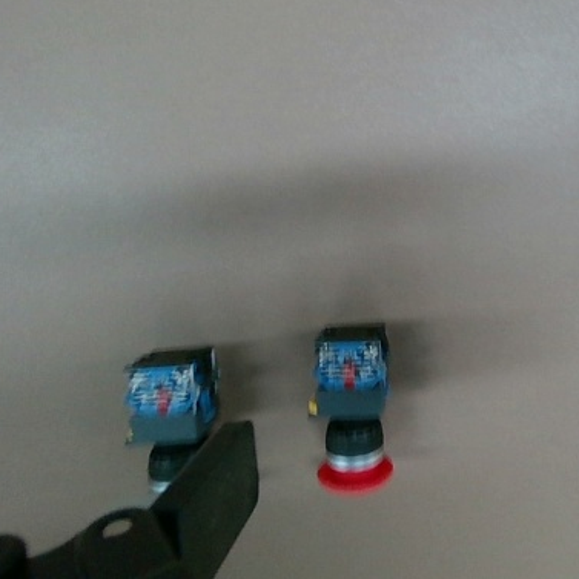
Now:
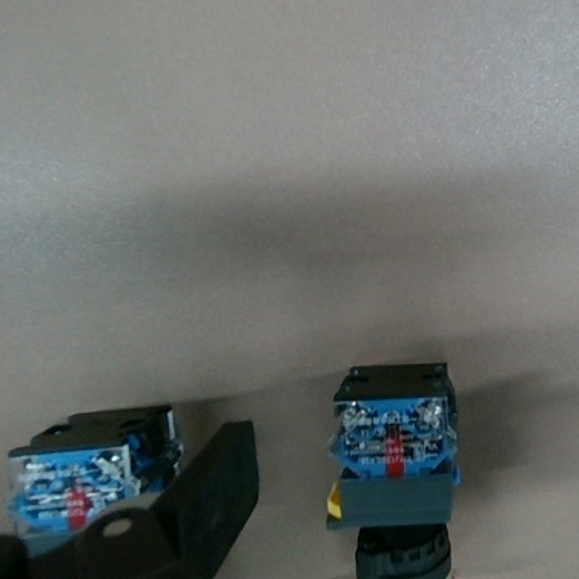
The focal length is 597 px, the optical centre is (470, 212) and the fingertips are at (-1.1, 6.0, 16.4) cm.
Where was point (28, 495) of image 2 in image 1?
[134, 394]
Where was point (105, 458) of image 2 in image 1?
[179, 371]
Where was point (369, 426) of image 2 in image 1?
[334, 358]
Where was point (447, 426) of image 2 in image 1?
[380, 360]
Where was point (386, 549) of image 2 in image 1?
[343, 430]
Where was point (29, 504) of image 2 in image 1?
[135, 400]
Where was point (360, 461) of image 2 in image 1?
[328, 380]
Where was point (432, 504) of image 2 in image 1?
[371, 408]
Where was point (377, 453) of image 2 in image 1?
[338, 376]
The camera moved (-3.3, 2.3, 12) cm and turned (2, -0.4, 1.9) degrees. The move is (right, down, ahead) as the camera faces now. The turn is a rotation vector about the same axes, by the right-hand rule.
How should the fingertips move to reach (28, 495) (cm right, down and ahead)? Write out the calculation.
Same point in image 1: (134, 394)
Lens distortion: small
Without the rotation = (134, 394) rotated by (-2, 0.4, -1.9) degrees = (142, 427)
Parallax in x = 142 - 28 = 114 px
Pixels from centre = 142 - 470 = -328 px
Depth = (focal length * move right - pixels from centre * move ahead) / parallax = (597 * (-3.3) - (-328) * 12) / 114 = (-1970.1 - (-3936)) / 114 = 1965.9 / 114 = 17.2 cm
Right of the camera: about -12.9 cm
Down from the camera: about 8.3 cm
Offset = (right, down, depth) - fingertips = (-12.9, 8.3, 17.2) - (-1.1, 6.0, 16.4) = (-11.8, 2.3, 0.8) cm
Between the fingers? no
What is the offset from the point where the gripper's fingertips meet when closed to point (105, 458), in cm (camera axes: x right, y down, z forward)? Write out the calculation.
Same point in image 1: (179, 371)
Lens distortion: small
Without the rotation = (179, 371) rotated by (-2, 0.4, -1.9) degrees = (187, 403)
Parallax in x = 187 - 105 = 82 px
Pixels from centre = 187 - 470 = -283 px
Depth = (focal length * move right - pixels from centre * move ahead) / parallax = (597 * (-3.3) - (-283) * 12) / 82 = (-1970.1 - (-3396)) / 82 = 1425.9 / 82 = 17.4 cm
Right of the camera: about -10.8 cm
Down from the camera: about 7.3 cm
Offset = (right, down, depth) - fingertips = (-10.8, 7.3, 17.4) - (-1.1, 6.0, 16.4) = (-9.7, 1.3, 1.0) cm
Between the fingers? no
